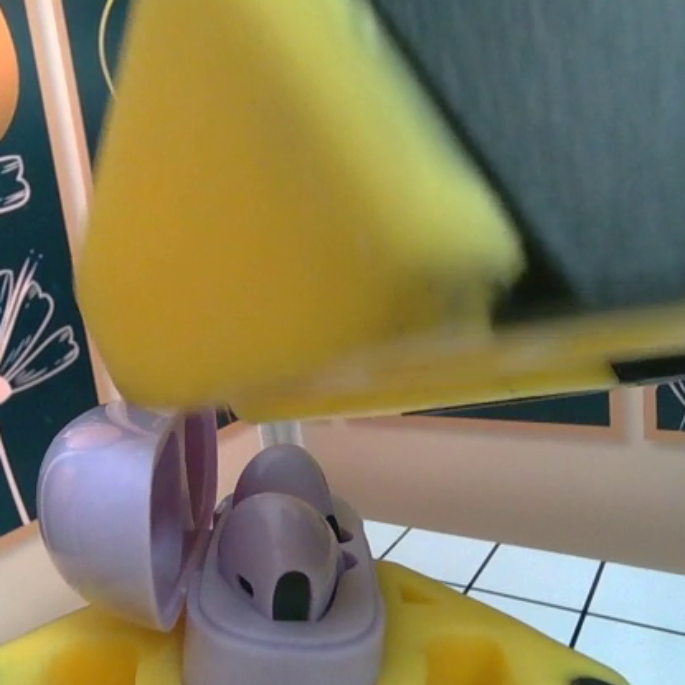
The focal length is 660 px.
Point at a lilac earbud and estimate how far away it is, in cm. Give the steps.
Pixel: (279, 548)
Endpoints: (229, 511), (332, 598)
Size in the image = sqrt((332 - 229)^2 + (598 - 511)^2) = 135 px
Physical size: about 1.4 cm
Distance from the camera = focal length * physical size / size in the image = 660 * 1.4 / 135 = 6.8 cm
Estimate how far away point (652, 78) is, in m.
0.031
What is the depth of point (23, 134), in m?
0.605
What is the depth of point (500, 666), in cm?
6.6
